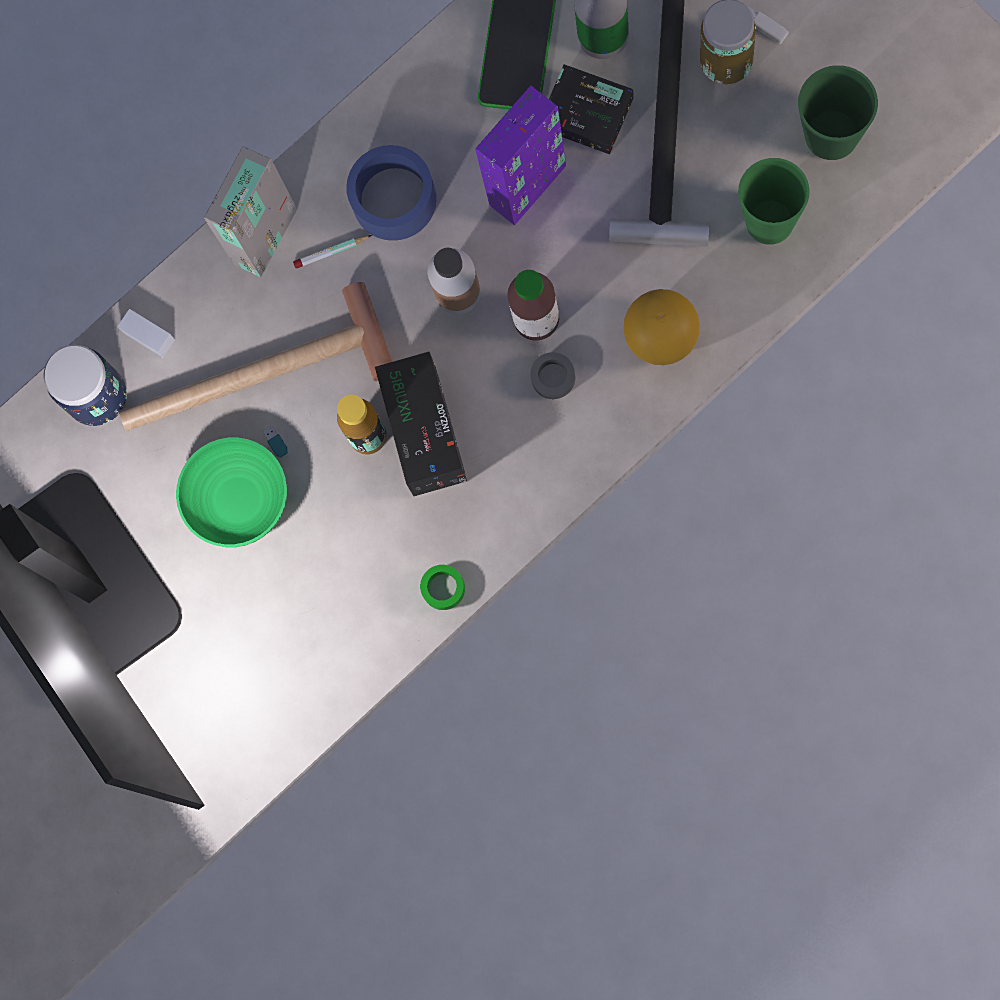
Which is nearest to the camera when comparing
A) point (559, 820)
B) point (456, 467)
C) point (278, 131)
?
point (456, 467)

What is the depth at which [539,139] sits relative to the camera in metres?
2.379

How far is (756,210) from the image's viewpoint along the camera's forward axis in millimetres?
2502

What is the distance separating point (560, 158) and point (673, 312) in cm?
22.9

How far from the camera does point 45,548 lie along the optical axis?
2238 millimetres

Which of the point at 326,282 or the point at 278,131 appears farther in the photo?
the point at 278,131

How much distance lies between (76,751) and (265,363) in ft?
1.555

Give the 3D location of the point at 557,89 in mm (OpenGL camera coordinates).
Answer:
(65, 462, -2522)

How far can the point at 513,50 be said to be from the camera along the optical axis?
2.557m

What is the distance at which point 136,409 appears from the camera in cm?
249.0

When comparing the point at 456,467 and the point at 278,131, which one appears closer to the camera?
the point at 456,467

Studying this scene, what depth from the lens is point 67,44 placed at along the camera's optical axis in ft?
11.638

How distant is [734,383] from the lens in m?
3.357

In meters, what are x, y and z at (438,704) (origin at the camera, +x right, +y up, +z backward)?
(-0.091, -0.301, -3.297)

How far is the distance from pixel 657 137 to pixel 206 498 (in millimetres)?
645

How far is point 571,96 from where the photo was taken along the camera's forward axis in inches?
99.16

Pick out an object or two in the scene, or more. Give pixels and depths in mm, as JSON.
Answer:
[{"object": "plug", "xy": [769, 27], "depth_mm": 2535}, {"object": "pencil", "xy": [329, 251], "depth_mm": 2526}]

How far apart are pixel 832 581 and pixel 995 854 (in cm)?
45.4
